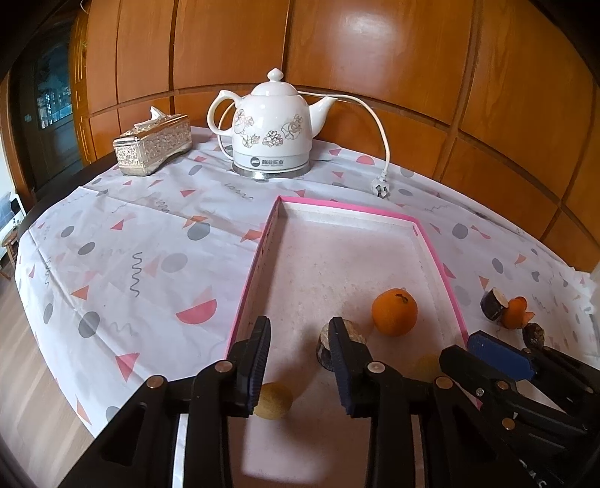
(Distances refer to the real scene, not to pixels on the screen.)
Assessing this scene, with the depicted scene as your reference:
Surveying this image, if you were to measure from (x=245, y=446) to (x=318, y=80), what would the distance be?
22.46 inches

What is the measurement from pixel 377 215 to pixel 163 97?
72.5cm

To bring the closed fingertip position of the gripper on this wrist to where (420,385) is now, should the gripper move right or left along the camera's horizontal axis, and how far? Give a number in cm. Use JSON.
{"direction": "right", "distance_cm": 4.5}

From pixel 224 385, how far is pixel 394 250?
24.6cm

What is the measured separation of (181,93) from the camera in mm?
477

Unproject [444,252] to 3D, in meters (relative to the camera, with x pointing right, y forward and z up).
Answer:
(0.207, 0.278, 0.014)

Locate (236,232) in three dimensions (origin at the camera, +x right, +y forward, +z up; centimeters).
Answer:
(-7.1, 25.9, 3.4)

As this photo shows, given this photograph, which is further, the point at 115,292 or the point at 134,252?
the point at 134,252

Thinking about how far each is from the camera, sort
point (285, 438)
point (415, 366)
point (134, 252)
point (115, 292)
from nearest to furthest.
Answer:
point (285, 438) → point (415, 366) → point (115, 292) → point (134, 252)

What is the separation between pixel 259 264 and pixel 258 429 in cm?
13.5

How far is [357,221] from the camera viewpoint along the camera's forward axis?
0.281 metres

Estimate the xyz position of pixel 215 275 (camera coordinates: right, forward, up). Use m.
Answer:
(-0.080, 0.214, -0.013)

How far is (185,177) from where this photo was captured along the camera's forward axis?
14.30 inches

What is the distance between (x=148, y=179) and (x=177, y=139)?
0.130 meters

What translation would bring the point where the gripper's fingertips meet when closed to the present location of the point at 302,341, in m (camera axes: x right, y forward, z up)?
(0.004, 0.040, -0.026)

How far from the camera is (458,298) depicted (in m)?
0.221

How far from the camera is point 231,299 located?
0.197 meters

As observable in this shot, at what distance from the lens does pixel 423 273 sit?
23.8 centimetres

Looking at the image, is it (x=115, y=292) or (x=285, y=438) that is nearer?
(x=285, y=438)

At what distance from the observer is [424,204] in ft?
1.235

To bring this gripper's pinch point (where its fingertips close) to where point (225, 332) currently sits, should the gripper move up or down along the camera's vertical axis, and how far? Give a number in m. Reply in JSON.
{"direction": "down", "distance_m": 0.022}

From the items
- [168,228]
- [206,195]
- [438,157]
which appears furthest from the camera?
[438,157]

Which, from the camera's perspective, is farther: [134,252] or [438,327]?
[134,252]

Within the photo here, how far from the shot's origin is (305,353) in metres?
0.164

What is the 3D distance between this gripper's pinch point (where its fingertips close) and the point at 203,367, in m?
0.084

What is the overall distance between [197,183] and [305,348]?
31.7 cm

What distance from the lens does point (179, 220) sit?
10.65 inches
